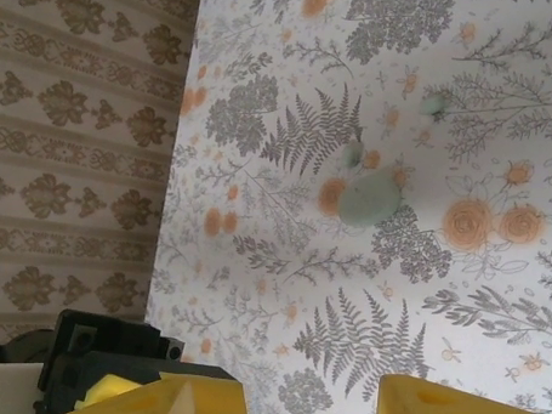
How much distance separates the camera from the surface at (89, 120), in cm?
around 74.6 cm

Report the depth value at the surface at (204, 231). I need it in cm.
around 65.9 cm

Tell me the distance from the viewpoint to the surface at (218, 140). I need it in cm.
around 66.6 cm

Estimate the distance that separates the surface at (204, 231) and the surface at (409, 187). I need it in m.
around 0.327 m

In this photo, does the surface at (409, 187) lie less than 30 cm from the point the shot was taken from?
no

